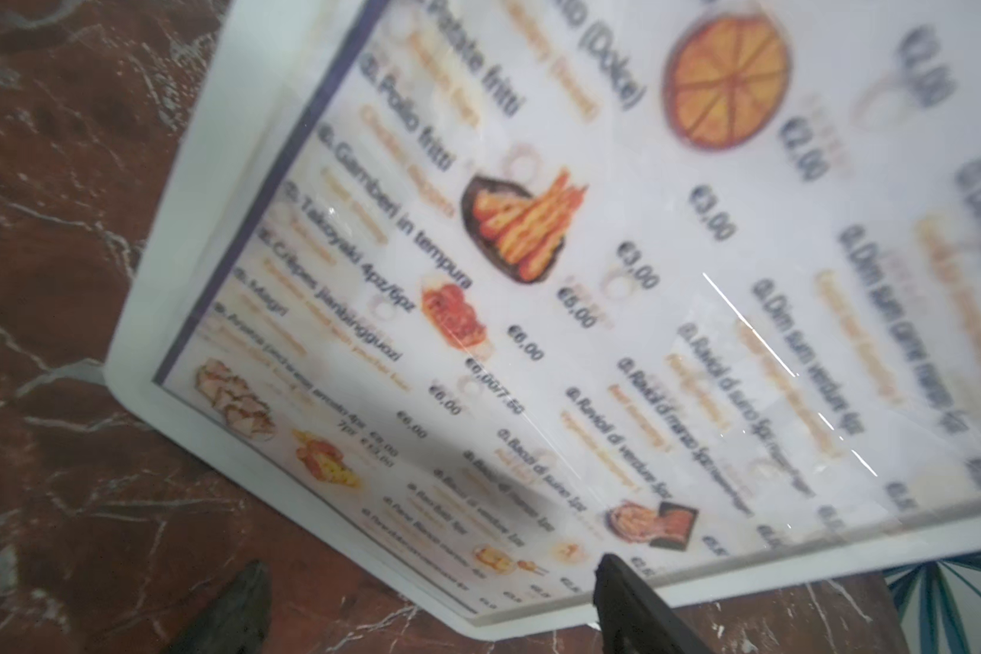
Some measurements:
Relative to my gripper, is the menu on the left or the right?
right
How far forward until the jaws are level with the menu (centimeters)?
~1.3 cm
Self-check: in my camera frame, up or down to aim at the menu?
up
